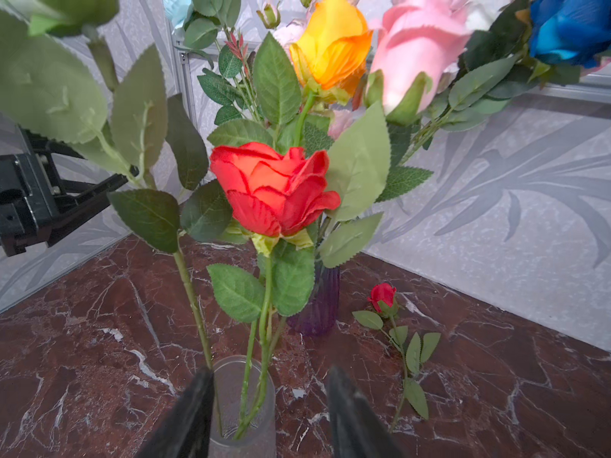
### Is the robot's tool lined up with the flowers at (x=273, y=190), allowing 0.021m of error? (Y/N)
N.

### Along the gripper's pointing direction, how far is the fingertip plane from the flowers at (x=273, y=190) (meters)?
Approximately 0.070m.

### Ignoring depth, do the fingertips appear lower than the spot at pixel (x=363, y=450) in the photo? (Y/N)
N.

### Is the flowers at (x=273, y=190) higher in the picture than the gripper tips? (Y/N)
Y.

